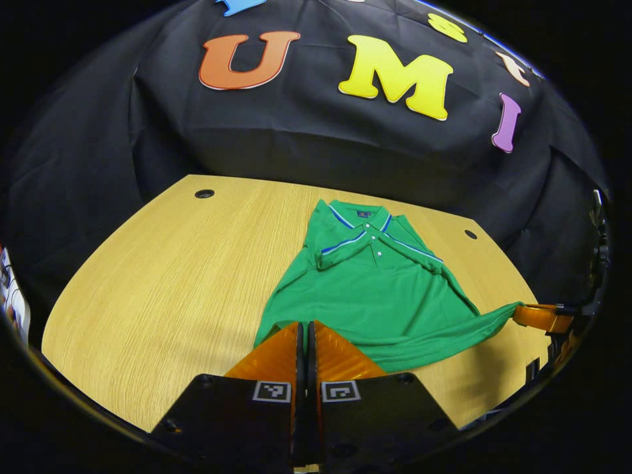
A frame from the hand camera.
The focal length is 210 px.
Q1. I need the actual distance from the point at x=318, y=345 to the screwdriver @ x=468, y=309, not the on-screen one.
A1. I'd need a view that shows the screwdriver, and this one doesn't.

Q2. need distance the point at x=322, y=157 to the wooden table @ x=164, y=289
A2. It's about 51.9 centimetres.

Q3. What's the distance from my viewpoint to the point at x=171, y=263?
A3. The depth is 27.1 centimetres.

